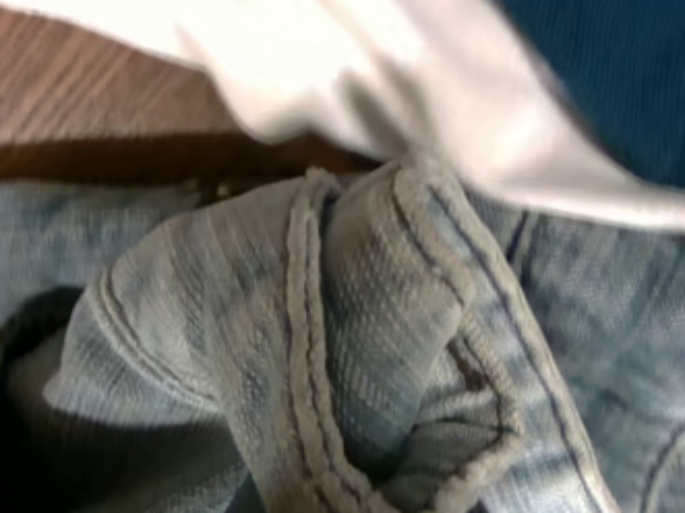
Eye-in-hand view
Is the separation between the surface at (468, 13) and the camera under 71 millimetres? Answer yes or no.
no

How far off is the surface at (464, 73) from whoever took this picture? Roughly is fine.
Estimated at 112 millimetres.

I'm wondering how far the surface at (537, 493) is from the surface at (464, 73). Roughly is fine.
68 millimetres

Depth estimate for the surface at (584, 180), please. Roughly is fine.
Roughly 119 millimetres.

How far away from the viewer does the surface at (150, 17) sit? Roughly is fine.
Looks like 119 millimetres.

